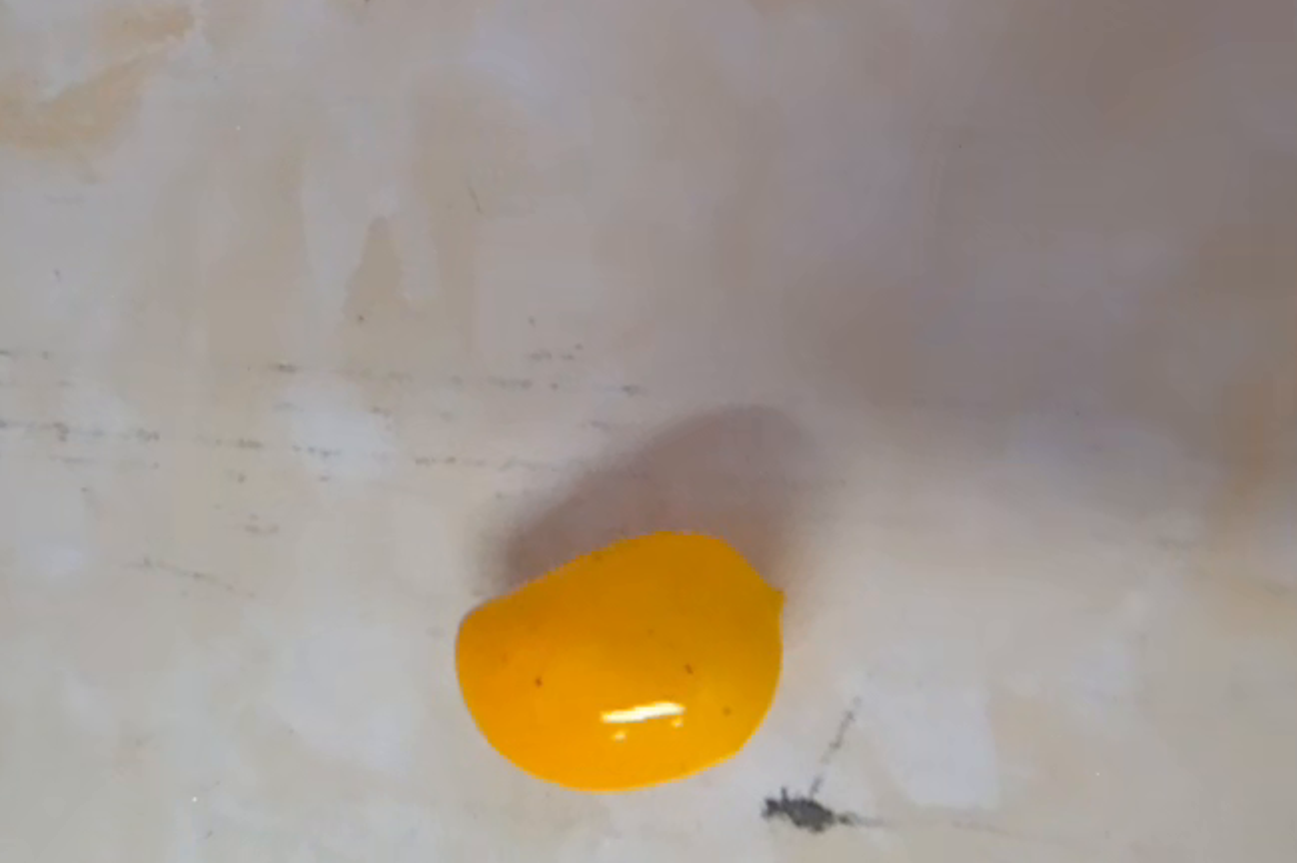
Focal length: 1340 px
Query: What is the longest dimension of the small yellow-orange oval fruit seen at (624, 656) in inches?
Result: 1.4 inches.
